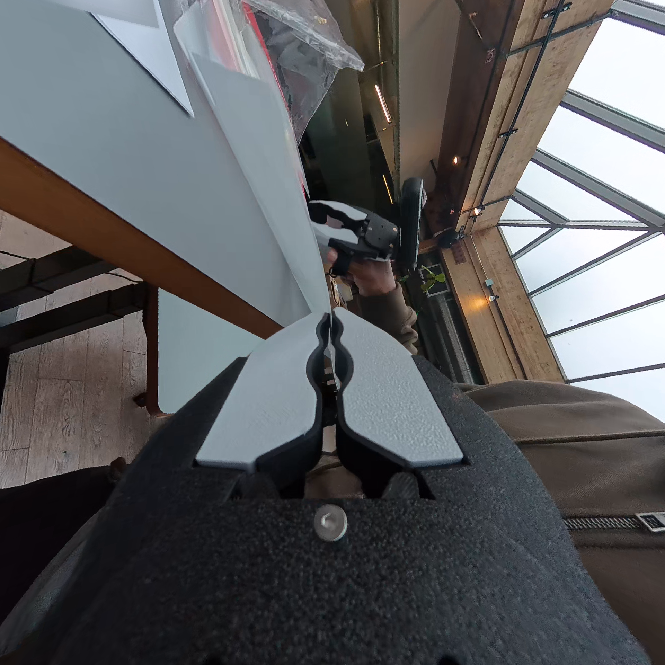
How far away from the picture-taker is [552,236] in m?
4.954

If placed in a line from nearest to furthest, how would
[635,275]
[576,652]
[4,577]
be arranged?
1. [576,652]
2. [4,577]
3. [635,275]

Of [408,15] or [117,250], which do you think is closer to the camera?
[117,250]

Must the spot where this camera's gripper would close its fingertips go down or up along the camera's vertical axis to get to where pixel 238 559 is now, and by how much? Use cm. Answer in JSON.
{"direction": "down", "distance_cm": 4.6}

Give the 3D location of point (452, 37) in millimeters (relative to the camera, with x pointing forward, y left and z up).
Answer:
(3677, -1582, 3891)

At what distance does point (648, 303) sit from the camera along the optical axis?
12.546ft

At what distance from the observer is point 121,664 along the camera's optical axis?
0.036 metres

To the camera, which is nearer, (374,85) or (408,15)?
(408,15)

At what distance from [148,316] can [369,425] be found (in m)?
0.821

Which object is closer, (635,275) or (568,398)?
(568,398)

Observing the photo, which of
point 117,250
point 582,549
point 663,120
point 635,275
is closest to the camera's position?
point 117,250

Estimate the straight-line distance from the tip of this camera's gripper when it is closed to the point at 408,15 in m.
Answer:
5.101

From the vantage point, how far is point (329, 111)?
431.2cm

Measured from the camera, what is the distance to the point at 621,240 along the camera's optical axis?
13.217 feet

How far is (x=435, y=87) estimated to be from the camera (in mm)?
4225

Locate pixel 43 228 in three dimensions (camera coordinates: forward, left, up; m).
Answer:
(0.119, 0.123, 0.044)

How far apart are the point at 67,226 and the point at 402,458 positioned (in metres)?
0.159

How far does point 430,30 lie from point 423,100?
87.5cm

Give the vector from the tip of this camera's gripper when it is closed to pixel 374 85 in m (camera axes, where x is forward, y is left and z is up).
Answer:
(4.019, -0.634, 3.683)

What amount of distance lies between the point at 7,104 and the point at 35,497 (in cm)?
41.0

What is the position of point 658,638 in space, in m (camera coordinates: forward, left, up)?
(0.157, -0.183, -0.172)

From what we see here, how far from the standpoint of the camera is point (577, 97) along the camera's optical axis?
341.9 cm

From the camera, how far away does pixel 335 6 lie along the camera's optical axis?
3234mm

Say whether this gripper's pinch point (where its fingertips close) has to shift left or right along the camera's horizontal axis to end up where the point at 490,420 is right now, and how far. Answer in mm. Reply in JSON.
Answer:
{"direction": "right", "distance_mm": 43}

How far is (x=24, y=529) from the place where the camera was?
285 millimetres

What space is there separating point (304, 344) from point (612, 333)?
6.008 meters
